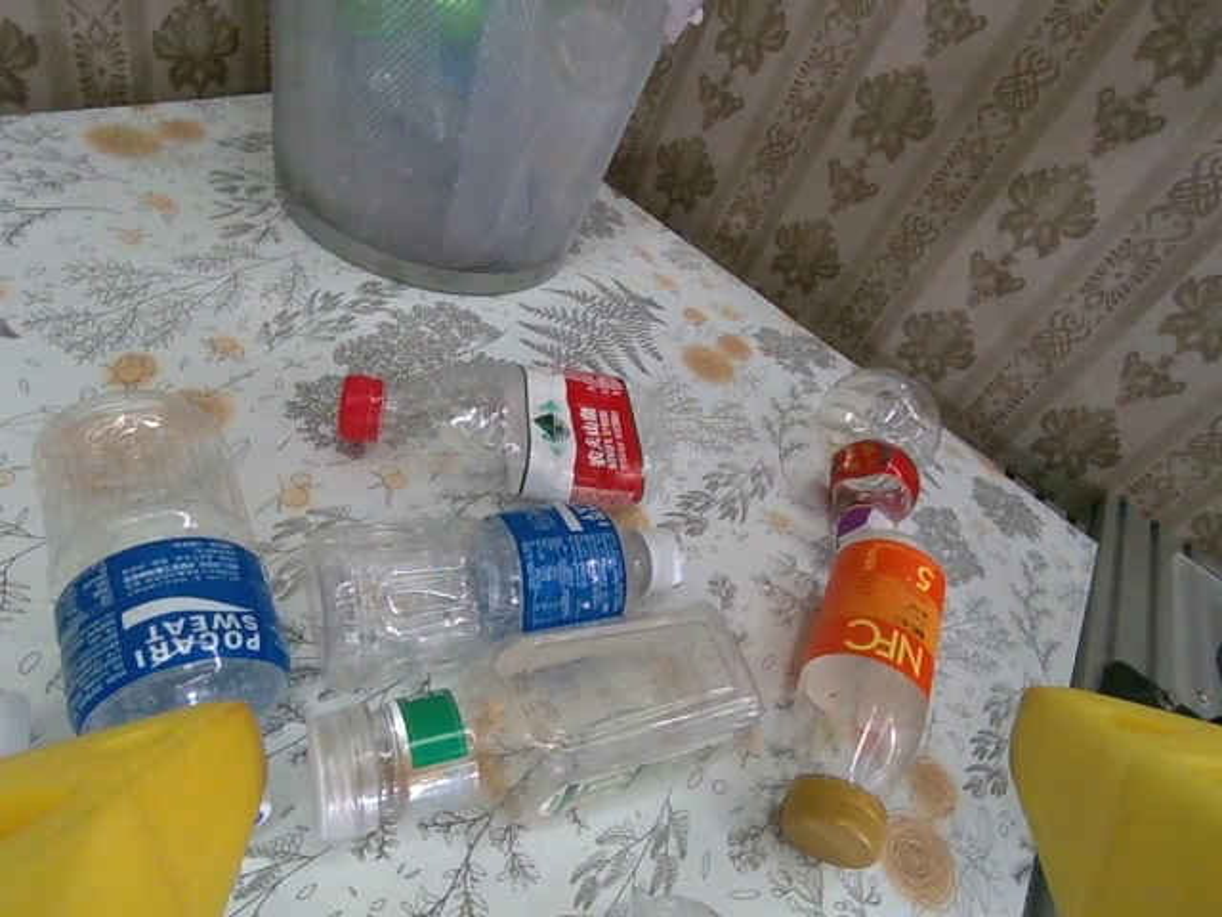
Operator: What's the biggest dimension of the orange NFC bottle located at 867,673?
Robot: 6.3 inches
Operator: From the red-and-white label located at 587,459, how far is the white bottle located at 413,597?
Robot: 5.3 inches
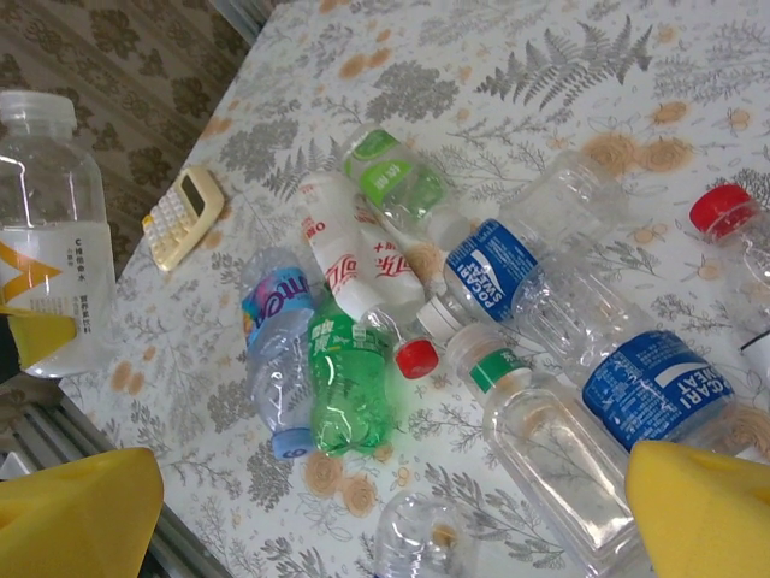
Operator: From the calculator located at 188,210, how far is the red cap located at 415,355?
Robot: 17.4 inches
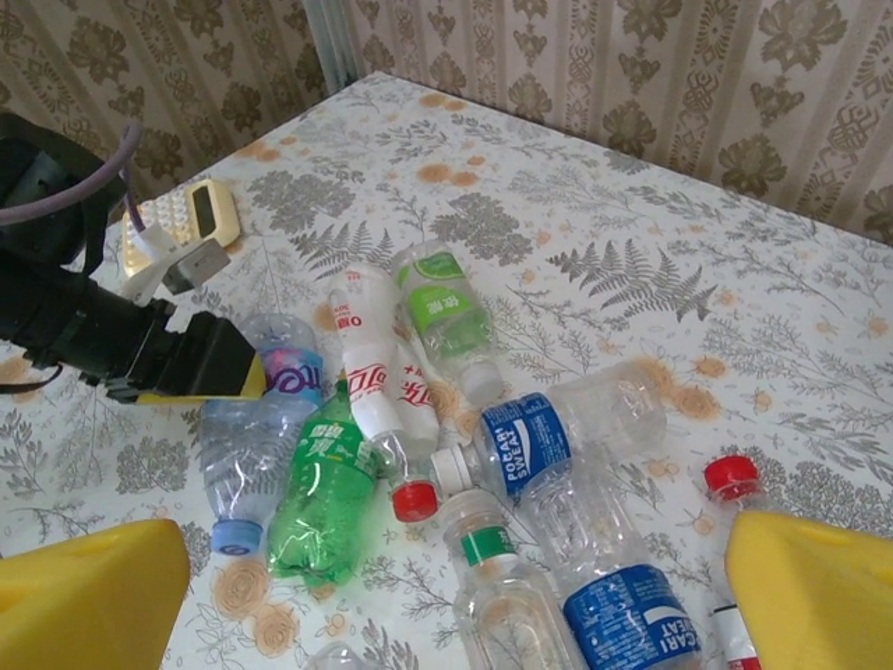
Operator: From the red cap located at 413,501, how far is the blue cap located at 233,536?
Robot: 4.9 inches
